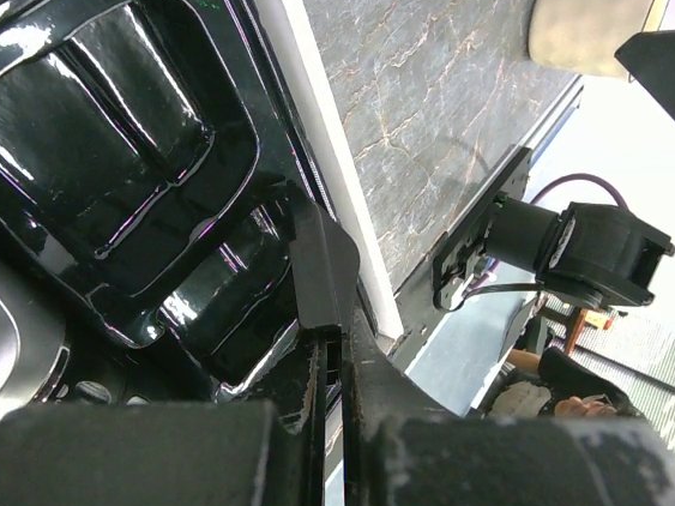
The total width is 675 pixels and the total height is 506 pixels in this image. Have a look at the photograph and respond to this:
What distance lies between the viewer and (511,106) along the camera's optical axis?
43.1 centimetres

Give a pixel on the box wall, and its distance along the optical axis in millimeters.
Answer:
[335, 181], 146 millimeters

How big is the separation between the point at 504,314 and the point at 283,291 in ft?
2.148

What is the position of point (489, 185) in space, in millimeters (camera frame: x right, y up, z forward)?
(151, 67, 465)

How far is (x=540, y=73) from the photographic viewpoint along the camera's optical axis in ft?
1.528

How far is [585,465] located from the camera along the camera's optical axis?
3.1 centimetres

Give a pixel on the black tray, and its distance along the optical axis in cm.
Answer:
(131, 145), 10.7 cm

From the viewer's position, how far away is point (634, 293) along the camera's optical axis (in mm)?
374

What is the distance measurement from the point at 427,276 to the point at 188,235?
313 millimetres

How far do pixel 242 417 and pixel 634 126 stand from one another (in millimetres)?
742

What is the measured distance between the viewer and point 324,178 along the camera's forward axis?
144 mm

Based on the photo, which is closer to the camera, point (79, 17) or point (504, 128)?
point (79, 17)

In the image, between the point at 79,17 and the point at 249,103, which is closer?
the point at 79,17

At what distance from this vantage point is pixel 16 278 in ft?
0.322

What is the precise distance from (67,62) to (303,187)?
6.8 centimetres

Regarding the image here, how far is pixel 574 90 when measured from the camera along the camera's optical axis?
23.94 inches

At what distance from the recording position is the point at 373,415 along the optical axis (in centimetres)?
6.8

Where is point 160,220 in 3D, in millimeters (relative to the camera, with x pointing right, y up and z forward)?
(-44, 8, 117)

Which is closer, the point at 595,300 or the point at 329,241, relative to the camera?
the point at 329,241
